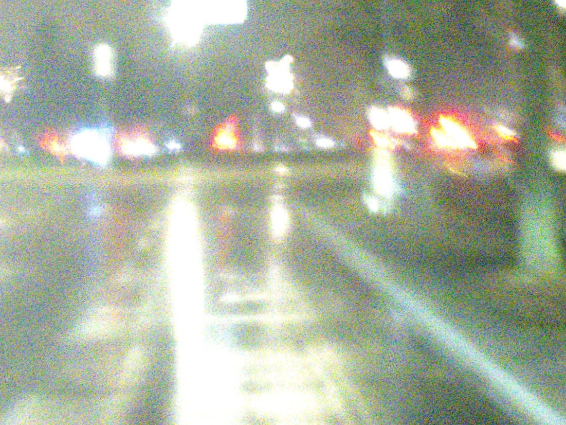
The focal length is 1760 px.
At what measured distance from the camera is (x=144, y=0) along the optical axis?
176 ft

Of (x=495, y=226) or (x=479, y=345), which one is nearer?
(x=479, y=345)

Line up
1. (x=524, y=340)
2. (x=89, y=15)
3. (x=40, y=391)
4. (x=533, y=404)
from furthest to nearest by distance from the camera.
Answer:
(x=89, y=15), (x=524, y=340), (x=40, y=391), (x=533, y=404)

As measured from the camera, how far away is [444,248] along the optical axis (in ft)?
83.3

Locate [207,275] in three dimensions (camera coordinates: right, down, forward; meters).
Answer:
(-2.32, 1.93, 54.27)

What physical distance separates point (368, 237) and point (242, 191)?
26200 millimetres

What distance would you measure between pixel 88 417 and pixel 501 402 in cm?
278

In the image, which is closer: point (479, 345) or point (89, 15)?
point (479, 345)

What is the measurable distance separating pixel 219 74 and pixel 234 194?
144 inches

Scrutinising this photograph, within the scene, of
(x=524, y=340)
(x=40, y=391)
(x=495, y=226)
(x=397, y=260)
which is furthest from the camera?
(x=495, y=226)

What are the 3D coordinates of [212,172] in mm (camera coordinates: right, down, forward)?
(-2176, -1223, 54009)

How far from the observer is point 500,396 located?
458 inches

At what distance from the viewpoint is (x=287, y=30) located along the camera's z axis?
53785 mm

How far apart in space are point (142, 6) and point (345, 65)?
644 centimetres

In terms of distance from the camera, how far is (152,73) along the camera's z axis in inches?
2118

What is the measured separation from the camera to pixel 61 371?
12.7m

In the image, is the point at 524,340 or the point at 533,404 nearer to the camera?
the point at 533,404

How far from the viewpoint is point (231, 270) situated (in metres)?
54.4

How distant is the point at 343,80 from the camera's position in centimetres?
5377

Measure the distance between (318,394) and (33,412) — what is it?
4383 cm

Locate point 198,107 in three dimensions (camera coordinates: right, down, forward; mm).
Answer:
(-2576, -3189, 53894)

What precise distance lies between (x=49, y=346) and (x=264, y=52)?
4032 centimetres

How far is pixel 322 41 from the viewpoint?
53.7m
